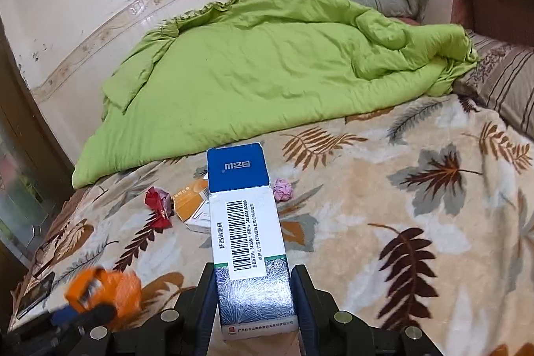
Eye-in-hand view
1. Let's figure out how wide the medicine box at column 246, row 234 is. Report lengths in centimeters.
Around 3.5 cm
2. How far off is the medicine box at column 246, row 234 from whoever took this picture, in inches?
Around 4.6 in
